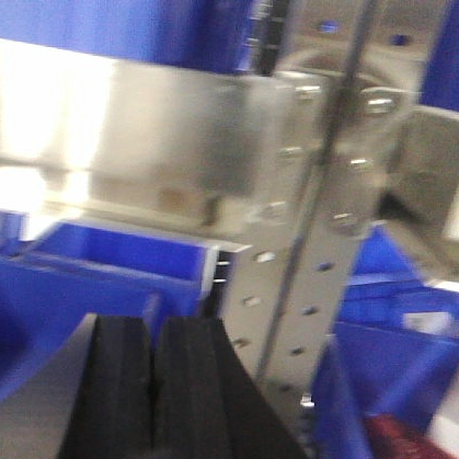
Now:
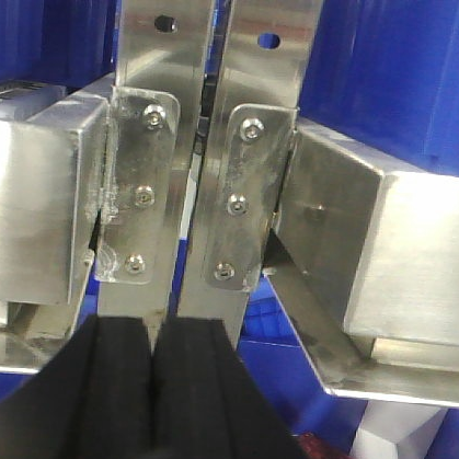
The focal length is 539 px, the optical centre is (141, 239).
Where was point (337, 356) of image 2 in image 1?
[437, 268]
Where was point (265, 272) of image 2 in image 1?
[380, 222]
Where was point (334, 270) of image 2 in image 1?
[441, 199]
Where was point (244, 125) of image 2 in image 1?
[370, 103]
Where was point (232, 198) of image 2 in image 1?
[355, 161]
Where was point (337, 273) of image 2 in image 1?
[444, 200]
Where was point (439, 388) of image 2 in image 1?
out of view
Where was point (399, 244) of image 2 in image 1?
out of view
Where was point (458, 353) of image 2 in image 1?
out of view
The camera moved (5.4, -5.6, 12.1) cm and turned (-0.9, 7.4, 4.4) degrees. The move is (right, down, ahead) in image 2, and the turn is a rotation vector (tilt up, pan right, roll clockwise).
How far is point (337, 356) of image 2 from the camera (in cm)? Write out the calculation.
Match in image 1: (437, 268)
Lens distortion: small
With the camera's turn undone = (437, 268) rotated by (0.9, -7.4, -4.4) degrees = (353, 239)
Disparity in y = 239 − 356 = -117 px
Pixels from centre = 239 − 239 = 0 px
Depth = (focal length × move down − pixels from centre × move ahead) / disparity = (539 × (-5.6) − 0 × 12.1) / (-117) = (-3018.4 − 0) / (-117) = -3018.4 / (-117) = 25.8 cm
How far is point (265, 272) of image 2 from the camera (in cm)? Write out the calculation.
Match in image 1: (380, 222)
Lens distortion: small
With the camera's turn undone = (380, 222) rotated by (0.9, -7.4, -4.4) degrees = (299, 200)
Disparity in y = 200 − 272 = -72 px
Pixels from centre = 200 − 239 = -39 px
Depth = (focal length × move down − pixels from centre × move ahead) / disparity = (539 × (-5.6) − (-39) × 12.1) / (-72) = (-3018.4 − (-471.9)) / (-72) = -2546.5 / (-72) = 35.4 cm
